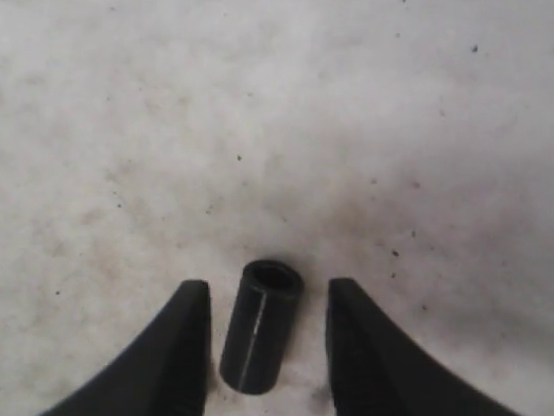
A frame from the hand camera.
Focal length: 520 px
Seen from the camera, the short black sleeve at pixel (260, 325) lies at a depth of 14.8 cm.
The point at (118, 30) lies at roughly 14.1 cm from the camera.
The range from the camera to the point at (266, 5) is 13.3 cm.
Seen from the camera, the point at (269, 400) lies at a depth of 17.4 cm.
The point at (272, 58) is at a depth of 13.7 cm.
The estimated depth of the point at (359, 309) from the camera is 10.0 cm.
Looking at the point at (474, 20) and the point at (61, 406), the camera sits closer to the point at (61, 406).
